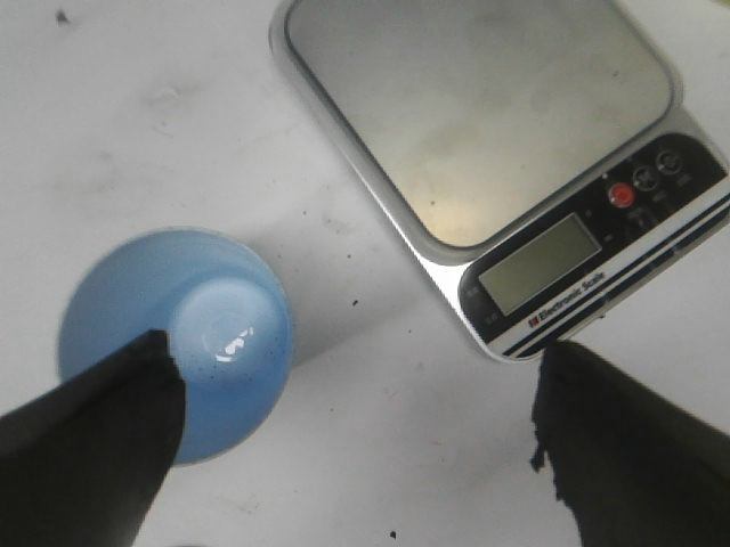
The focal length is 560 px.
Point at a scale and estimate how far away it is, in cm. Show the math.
Pixel: (479, 115)
Edge pixels: (377, 204), (635, 23)
Size in pixels = √((635 − 377)² + (204 − 23)²) = 315 px
True size ≈ 14.2 cm
Distance from the camera = focal length × true size ÷ size in pixels = 560 × 14.2 ÷ 315 = 25.2 cm
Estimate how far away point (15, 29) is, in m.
0.285
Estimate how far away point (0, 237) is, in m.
0.267
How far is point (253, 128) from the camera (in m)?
0.279
